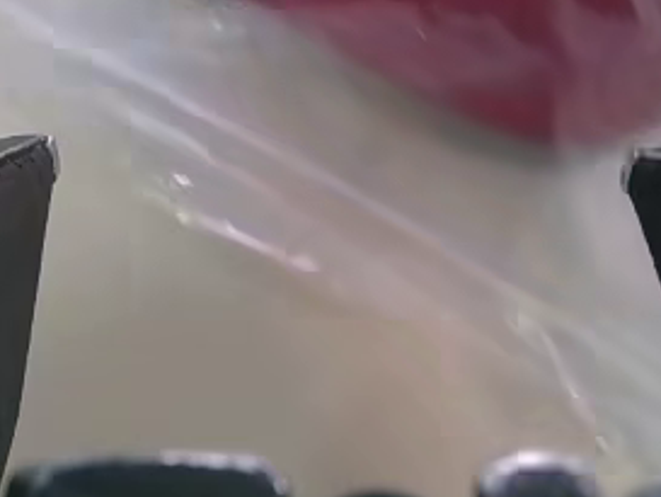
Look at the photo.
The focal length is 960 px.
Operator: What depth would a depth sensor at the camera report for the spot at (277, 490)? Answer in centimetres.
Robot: Around 5.5cm
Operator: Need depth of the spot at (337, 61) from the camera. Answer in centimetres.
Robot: Around 17.3cm
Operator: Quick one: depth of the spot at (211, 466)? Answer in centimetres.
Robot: Around 5.4cm
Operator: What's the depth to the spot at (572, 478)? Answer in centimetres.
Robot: Around 5.7cm
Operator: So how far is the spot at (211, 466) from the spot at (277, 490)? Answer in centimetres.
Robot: Around 0.4cm
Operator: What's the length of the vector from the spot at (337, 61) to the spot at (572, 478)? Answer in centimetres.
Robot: Around 12.6cm
